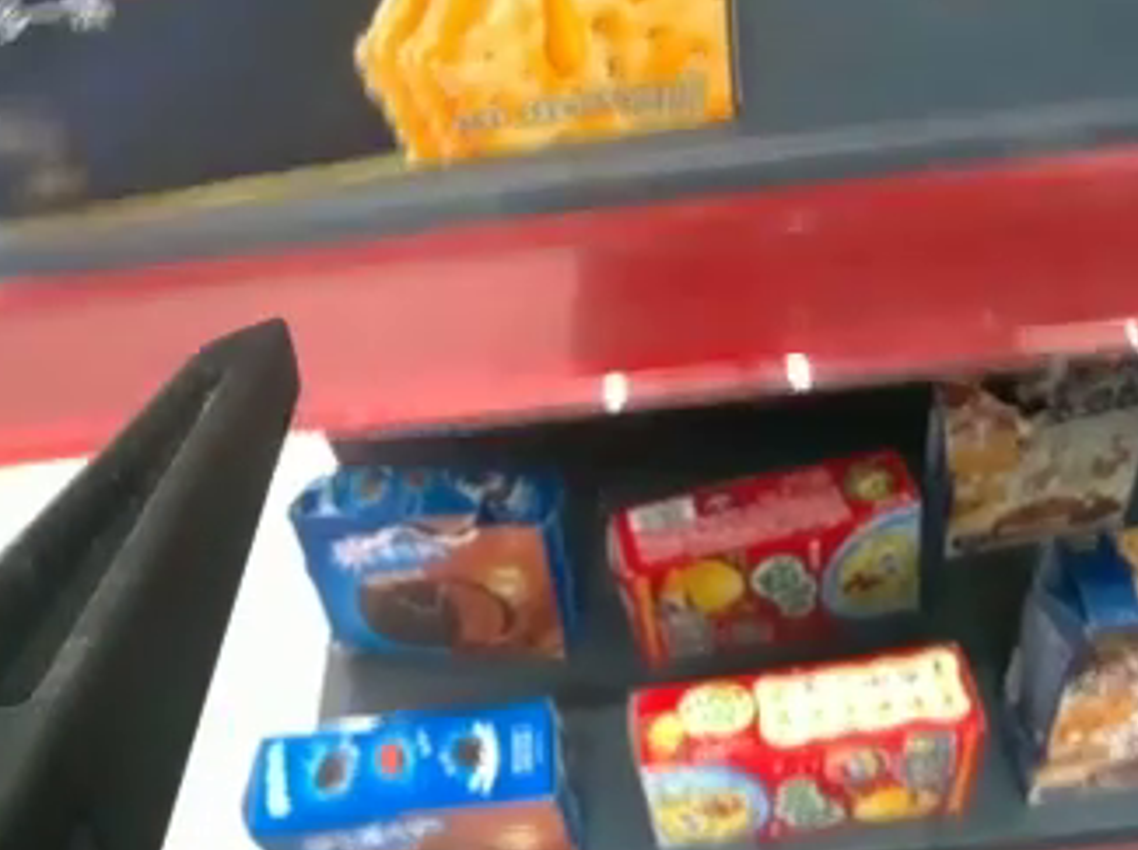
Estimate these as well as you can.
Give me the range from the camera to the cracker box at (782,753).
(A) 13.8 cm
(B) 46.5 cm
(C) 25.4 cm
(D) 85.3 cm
(B)
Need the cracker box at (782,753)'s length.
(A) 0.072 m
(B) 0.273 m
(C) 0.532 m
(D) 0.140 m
(D)
